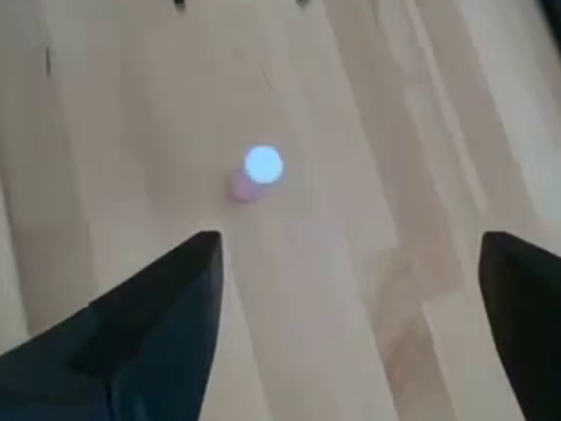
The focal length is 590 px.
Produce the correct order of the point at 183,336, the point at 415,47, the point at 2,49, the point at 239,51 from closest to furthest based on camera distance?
the point at 183,336, the point at 2,49, the point at 239,51, the point at 415,47

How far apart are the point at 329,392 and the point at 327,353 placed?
2.8 centimetres

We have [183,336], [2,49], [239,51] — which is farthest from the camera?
[239,51]

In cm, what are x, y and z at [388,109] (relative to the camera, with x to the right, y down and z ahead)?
(9.5, -8.9, 50.6)

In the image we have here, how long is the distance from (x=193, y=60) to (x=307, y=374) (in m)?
0.26

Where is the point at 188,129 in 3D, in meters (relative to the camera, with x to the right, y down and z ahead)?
(-0.071, -0.063, 0.452)

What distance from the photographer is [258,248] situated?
1.460 feet

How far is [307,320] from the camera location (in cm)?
44.3

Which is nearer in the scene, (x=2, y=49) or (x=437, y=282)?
(x=2, y=49)

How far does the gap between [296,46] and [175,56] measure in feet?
0.34

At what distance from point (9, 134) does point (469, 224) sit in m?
0.37

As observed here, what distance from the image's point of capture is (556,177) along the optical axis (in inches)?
21.29

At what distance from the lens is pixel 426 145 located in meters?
0.51

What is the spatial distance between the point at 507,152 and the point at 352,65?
0.17m

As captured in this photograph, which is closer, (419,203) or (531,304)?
(531,304)

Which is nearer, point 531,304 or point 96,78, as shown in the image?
point 531,304

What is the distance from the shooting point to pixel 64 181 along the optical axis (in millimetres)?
417

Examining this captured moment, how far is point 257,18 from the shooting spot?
491mm

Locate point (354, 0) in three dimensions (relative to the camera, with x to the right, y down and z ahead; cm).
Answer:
(6.9, -19.3, 52.4)

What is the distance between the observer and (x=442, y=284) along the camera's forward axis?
0.48 meters

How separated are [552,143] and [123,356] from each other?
1.848ft

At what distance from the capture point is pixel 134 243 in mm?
421

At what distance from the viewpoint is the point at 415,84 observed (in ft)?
1.71
